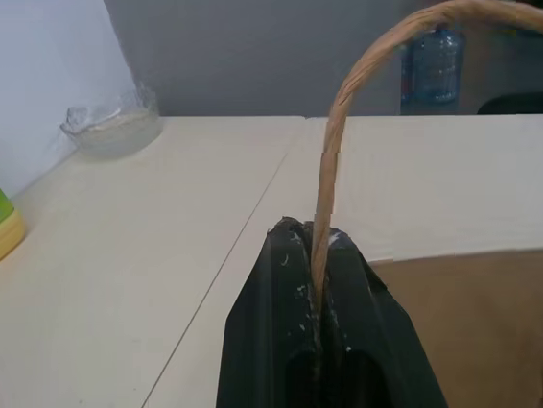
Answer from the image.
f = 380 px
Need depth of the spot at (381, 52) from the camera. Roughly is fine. Somewhere near 69 mm.
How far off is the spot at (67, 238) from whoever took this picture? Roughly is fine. I'd estimate 473 mm.
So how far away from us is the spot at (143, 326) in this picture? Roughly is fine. Estimated at 340 mm.
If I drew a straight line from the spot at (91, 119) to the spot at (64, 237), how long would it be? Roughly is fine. Roughly 297 mm in a straight line.
